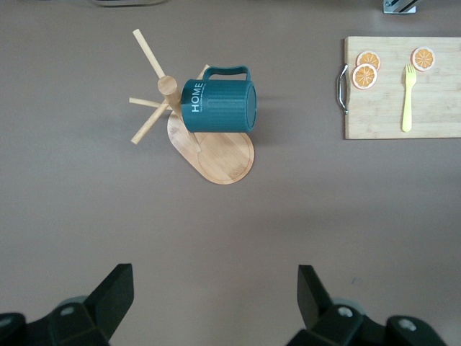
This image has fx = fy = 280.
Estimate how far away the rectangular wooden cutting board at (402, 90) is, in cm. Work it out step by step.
True size ≈ 23.7 cm
Edges: (402, 37), (402, 138)
Size in the image = 138 − 37 = 101 px
Depth = focal length × true size ÷ size in the image = 280 × 23.7 ÷ 101 = 65.7 cm
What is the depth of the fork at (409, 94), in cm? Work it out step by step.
True size ≈ 15.6 cm
Edges: (407, 131), (411, 65)
Size in the image = √((411 − 407)² + (131 − 65)²) = 66 px
Depth = focal length × true size ÷ size in the image = 280 × 15.6 ÷ 66 = 66.2 cm
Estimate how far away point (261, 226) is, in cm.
66.5
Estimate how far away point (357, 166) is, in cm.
67.9
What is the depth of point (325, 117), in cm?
66.5
